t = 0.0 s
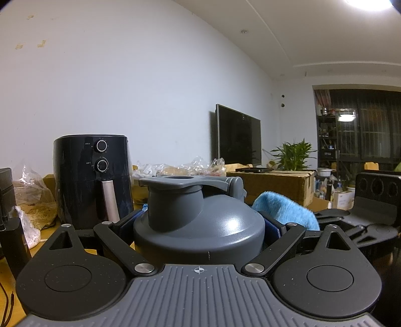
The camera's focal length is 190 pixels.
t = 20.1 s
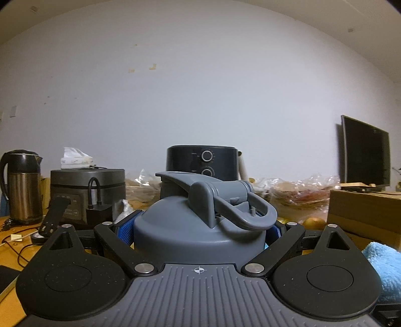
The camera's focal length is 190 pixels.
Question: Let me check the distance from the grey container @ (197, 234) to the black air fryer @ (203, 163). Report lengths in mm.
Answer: 499 mm

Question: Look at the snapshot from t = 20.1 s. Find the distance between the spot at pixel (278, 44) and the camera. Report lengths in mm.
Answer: 1145 mm

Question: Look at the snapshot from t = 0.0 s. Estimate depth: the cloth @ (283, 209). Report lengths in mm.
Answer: 156 mm

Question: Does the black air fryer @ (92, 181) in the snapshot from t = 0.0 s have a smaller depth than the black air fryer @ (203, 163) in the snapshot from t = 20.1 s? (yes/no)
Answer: yes

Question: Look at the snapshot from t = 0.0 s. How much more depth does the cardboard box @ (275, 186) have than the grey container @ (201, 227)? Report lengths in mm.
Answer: 356 mm

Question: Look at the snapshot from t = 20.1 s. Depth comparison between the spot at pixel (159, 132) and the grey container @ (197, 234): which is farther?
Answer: the spot at pixel (159, 132)

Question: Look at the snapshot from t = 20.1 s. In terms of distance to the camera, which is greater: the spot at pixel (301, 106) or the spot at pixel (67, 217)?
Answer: the spot at pixel (301, 106)

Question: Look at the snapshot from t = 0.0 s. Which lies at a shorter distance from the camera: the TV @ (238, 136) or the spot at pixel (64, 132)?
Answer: the spot at pixel (64, 132)

